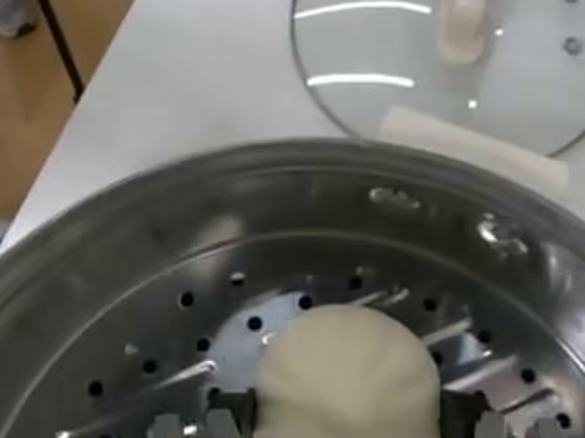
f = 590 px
camera-nearest of the point at column 204, row 340 and the point at column 83, row 154 = point at column 204, row 340
Euclidean distance the point at column 535, row 238 to the point at column 204, row 340 (cm) = 15
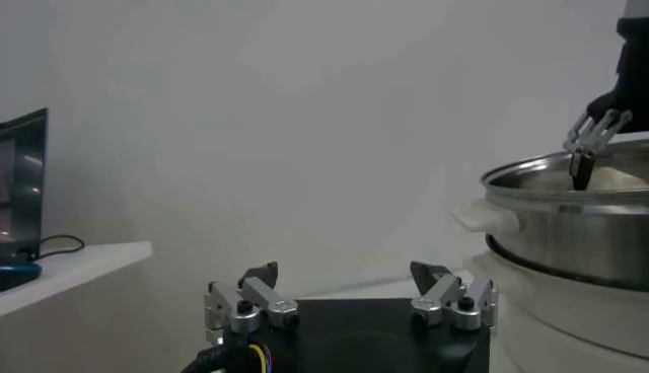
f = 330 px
camera-nearest of the point at column 560, row 113 and the point at column 549, row 162 = point at column 549, row 162
Euclidean distance the point at column 390, row 243 to the point at column 494, row 182 (cm) = 30
